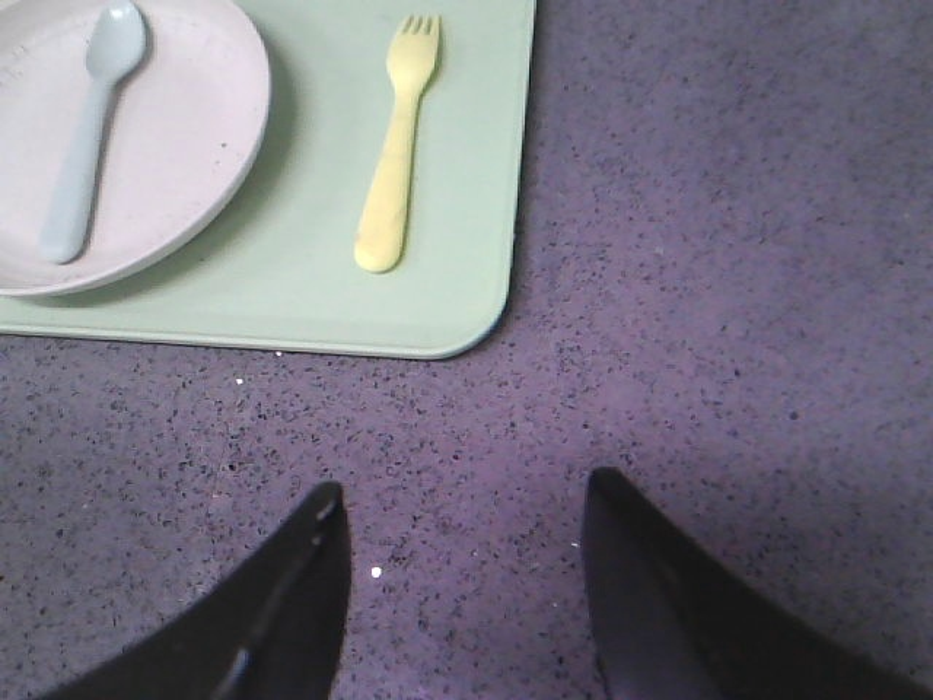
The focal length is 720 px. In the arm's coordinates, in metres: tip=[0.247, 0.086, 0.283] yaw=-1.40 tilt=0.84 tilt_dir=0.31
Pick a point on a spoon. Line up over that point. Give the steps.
Spoon: at (118, 40)
Going straight down, the gripper lands at: (553, 623)
Offset right in the picture ~ -0.212 m
Offset up in the picture ~ 0.297 m
Picture right, in the arm's axes = (cos(yaw), sin(yaw)) = (cos(-1.40), sin(-1.40)) = (0.170, -0.985)
Picture up, in the arm's axes = (-sin(yaw), cos(yaw)) = (0.985, 0.170)
Move = offset right * picture right + offset up * picture up = -0.212 * (0.170, -0.985) + 0.297 * (0.985, 0.170) = (0.257, 0.259) m
Target = tip + move = (0.247, 0.086) + (0.257, 0.259) = (0.504, 0.345) m
Length of the move = sqrt(0.257**2 + 0.259**2) = 0.365 m
Lined up before the move (within 0.02 m)? 0.365 >= 0.02, so no
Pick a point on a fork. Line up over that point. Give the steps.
Fork: at (413, 50)
Going straight down, the gripper lands at: (553, 623)
Offset right in the picture ~ -0.052 m
Offset up in the picture ~ 0.280 m
Picture right, in the arm's axes = (cos(yaw), sin(yaw)) = (cos(-1.40), sin(-1.40)) = (0.170, -0.985)
Picture up, in the arm's axes = (-sin(yaw), cos(yaw)) = (0.985, 0.170)
Move = offset right * picture right + offset up * picture up = -0.052 * (0.170, -0.985) + 0.280 * (0.985, 0.170) = (0.267, 0.099) m
Target = tip + move = (0.247, 0.086) + (0.267, 0.099) = (0.514, 0.185) m
Length of the move = sqrt(0.267**2 + 0.099**2) = 0.285 m
Lined up before the move (within 0.02 m)? 0.285 >= 0.02, so no
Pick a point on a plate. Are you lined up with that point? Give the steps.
Plate: at (190, 113)
Going straight down, the gripper lands at: (553, 623)
Offset right in the picture ~ -0.172 m
Offset up in the picture ~ 0.253 m
Picture right, in the arm's axes = (cos(yaw), sin(yaw)) = (cos(-1.40), sin(-1.40)) = (0.170, -0.985)
Picture up, in the arm's axes = (-sin(yaw), cos(yaw)) = (0.985, 0.170)
Move = offset right * picture right + offset up * picture up = -0.172 * (0.170, -0.985) + 0.253 * (0.985, 0.170) = (0.220, 0.212) m
Target = tip + move = (0.247, 0.086) + (0.220, 0.212) = (0.467, 0.298) m
Length of the move = sqrt(0.220**2 + 0.212**2) = 0.306 m
Lined up (within 0.02 m)? 0.306 >= 0.02, so no
